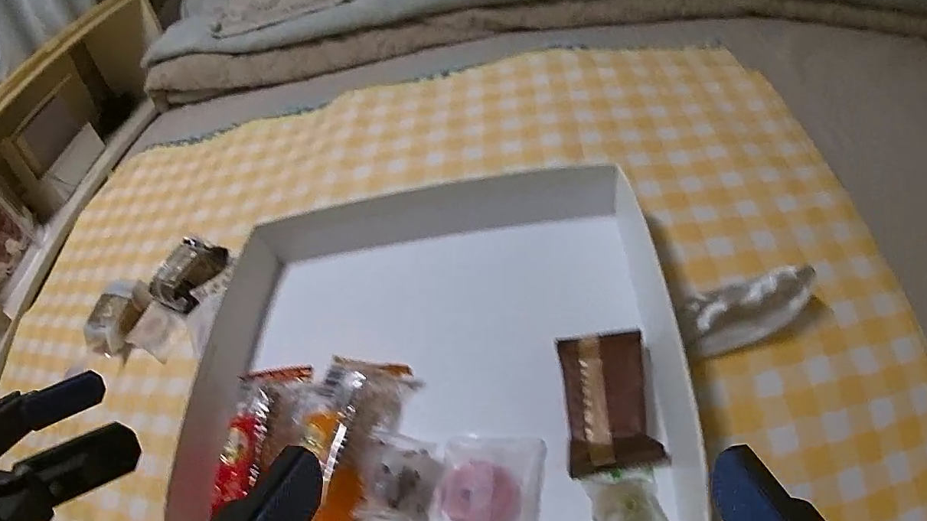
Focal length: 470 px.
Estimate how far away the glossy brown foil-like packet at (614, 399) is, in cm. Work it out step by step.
Physical span ≈ 4.7 cm
Edge pixels: (566, 409), (645, 394)
Span in pixels = √((645 - 566)² + (409 - 394)²) = 80 px
Depth = focal length · physical span / span in pixels = 470 · 4.7 / 80 = 27.6 cm
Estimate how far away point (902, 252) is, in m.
0.322
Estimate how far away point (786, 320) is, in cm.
27.8
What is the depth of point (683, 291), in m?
0.322
